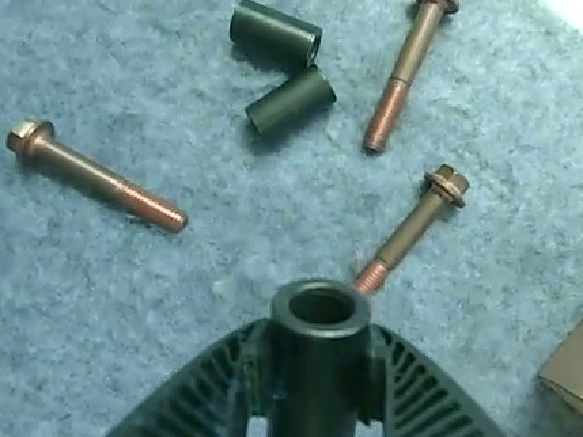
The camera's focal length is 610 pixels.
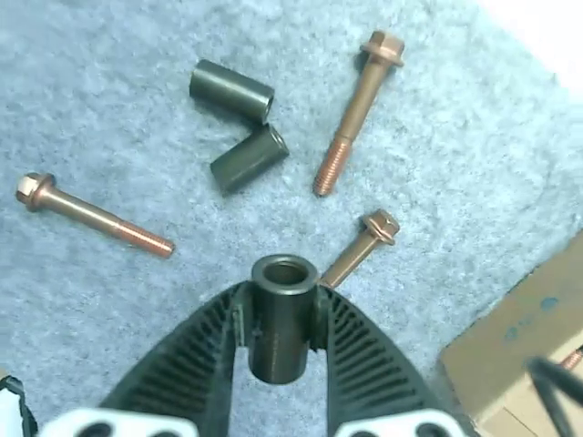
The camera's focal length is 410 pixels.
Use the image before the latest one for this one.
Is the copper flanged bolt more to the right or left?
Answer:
left
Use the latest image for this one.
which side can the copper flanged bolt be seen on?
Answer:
right
